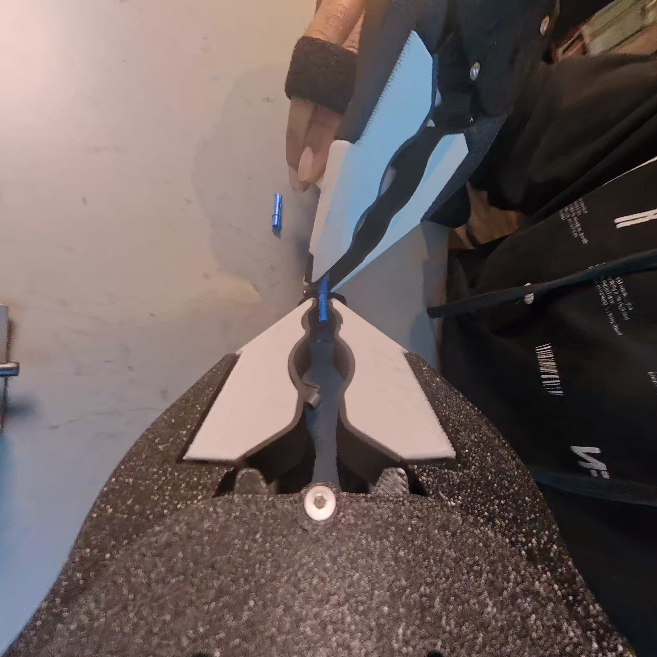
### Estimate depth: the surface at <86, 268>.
Roughly 0.111 m.

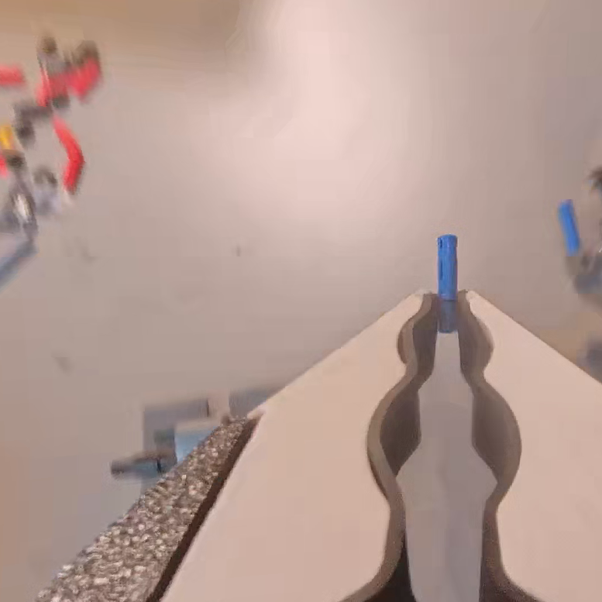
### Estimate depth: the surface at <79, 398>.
Roughly 0.250 m.

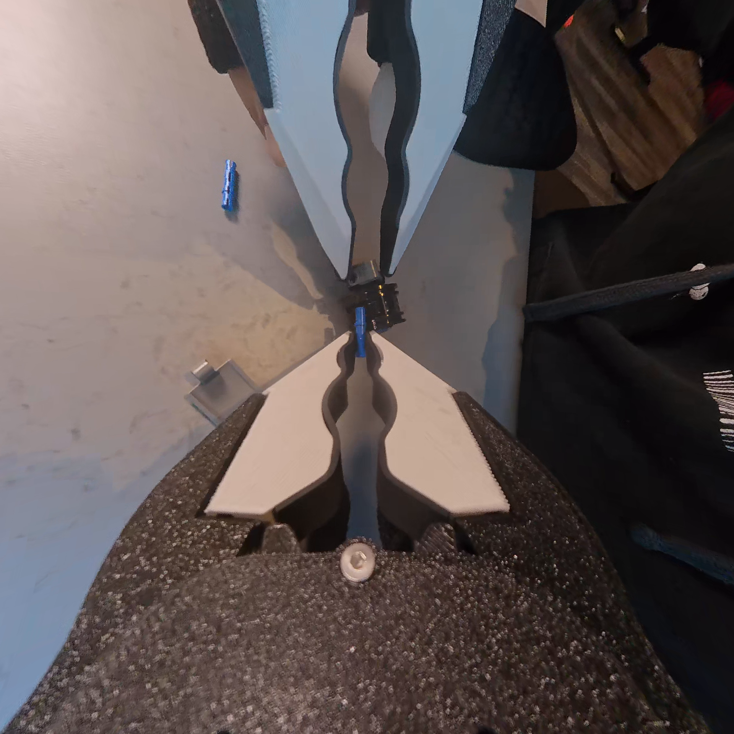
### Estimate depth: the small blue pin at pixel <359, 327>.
Roughly 0.146 m.

